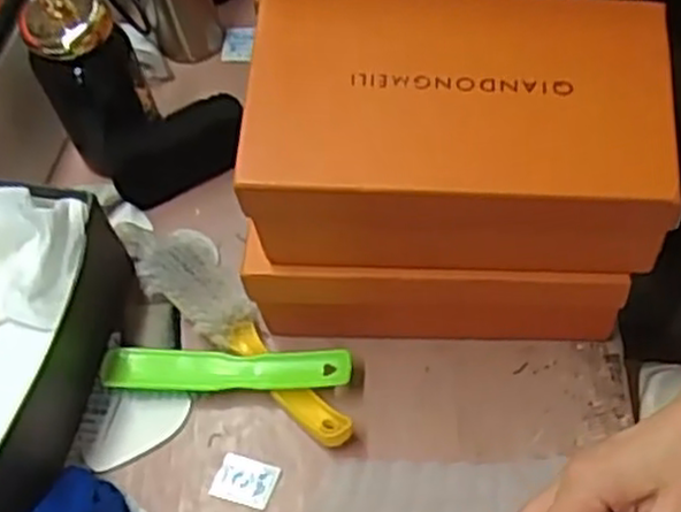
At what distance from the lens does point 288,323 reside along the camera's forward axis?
2.236 ft

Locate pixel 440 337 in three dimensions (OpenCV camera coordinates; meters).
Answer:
(0.082, 0.067, 0.677)

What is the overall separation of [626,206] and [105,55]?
44.3cm

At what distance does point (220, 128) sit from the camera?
80.2 centimetres

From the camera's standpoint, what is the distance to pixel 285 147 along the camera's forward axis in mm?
598

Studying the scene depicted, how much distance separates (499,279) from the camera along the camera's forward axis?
0.610 m

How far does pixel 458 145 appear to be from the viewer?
592 millimetres

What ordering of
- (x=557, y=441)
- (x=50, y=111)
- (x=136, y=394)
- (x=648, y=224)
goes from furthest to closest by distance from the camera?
(x=50, y=111) → (x=136, y=394) → (x=557, y=441) → (x=648, y=224)

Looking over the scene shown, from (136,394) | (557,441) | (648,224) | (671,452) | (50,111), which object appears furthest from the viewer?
(50,111)

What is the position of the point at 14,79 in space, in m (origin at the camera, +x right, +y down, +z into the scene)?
(-0.263, -0.139, 0.793)

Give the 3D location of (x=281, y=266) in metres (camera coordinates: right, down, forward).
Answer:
(-0.040, 0.010, 0.627)

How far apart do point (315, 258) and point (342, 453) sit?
15.1cm

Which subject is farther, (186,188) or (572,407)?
(186,188)

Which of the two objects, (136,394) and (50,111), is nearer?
(136,394)

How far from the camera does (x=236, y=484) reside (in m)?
0.630

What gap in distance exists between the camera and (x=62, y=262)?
663mm

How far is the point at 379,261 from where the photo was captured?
611mm

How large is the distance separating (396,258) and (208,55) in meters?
0.391

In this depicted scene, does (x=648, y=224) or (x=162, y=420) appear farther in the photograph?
(x=162, y=420)

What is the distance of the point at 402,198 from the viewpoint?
550 mm

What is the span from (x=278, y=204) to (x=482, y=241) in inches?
5.43

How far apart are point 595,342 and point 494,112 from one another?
21.3cm

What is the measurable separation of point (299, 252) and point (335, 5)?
179mm
